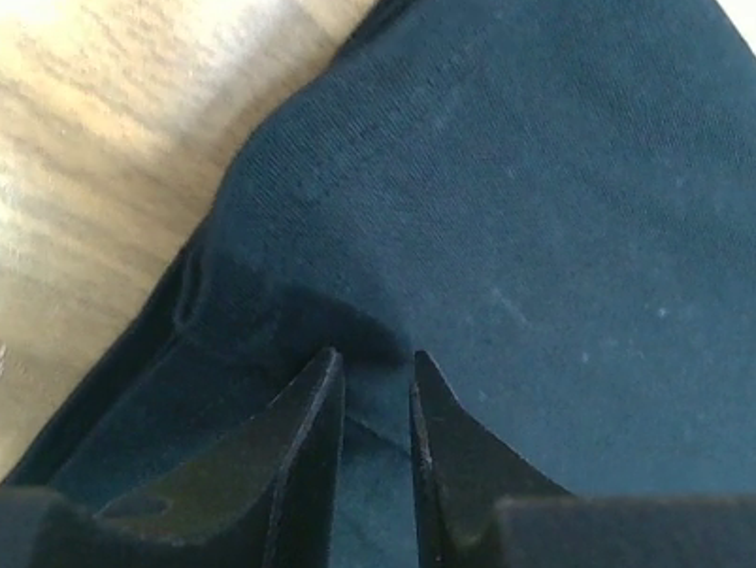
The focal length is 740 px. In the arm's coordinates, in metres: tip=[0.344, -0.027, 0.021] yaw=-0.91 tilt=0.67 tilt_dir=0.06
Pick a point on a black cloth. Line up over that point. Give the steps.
Black cloth: at (545, 180)
Spot straight below the gripper: (365, 362)
Gap right in the image: about 0.041 m
Gap up in the image: about 0.034 m
Image right, in the arm's axes = (cos(yaw), sin(yaw)) = (cos(-0.91), sin(-0.91)) = (0.614, -0.790)
Image up, in the arm's axes = (-sin(yaw), cos(yaw)) = (0.790, 0.614)
Move = gap right * image right + gap up * image up = 0.041 * (0.614, -0.790) + 0.034 * (0.790, 0.614) = (0.052, -0.012) m
New position = tip + move = (0.344, -0.027) + (0.052, -0.012) = (0.396, -0.039) m
Distance to move = sqrt(0.052^2 + (-0.012)^2) = 0.053 m
Lined up already (within 0.02 m)? 0.053 >= 0.02, so no
